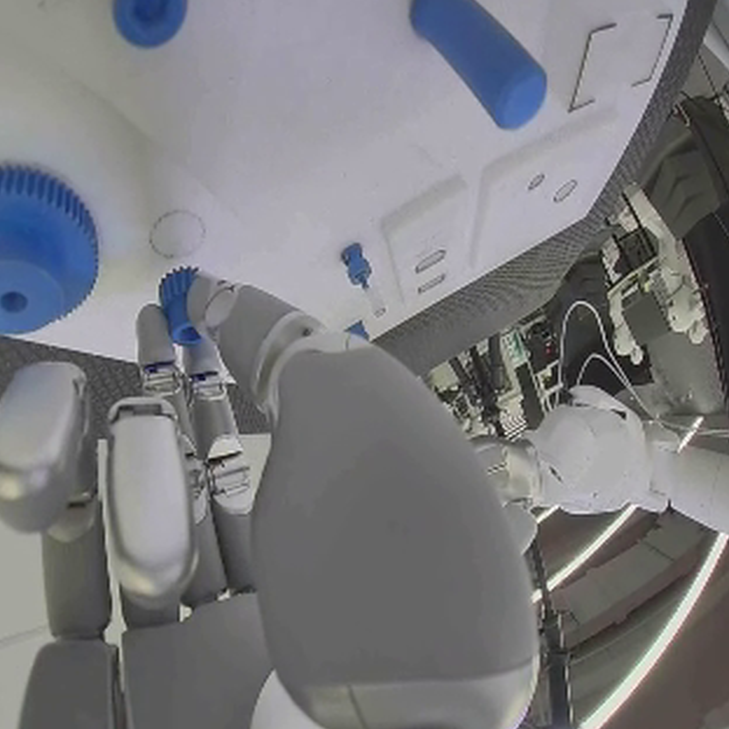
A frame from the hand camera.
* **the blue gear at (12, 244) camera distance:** 5.0 cm
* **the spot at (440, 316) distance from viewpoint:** 39.6 cm
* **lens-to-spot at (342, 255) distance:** 18.7 cm
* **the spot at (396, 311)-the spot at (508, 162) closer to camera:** The spot at (508, 162)
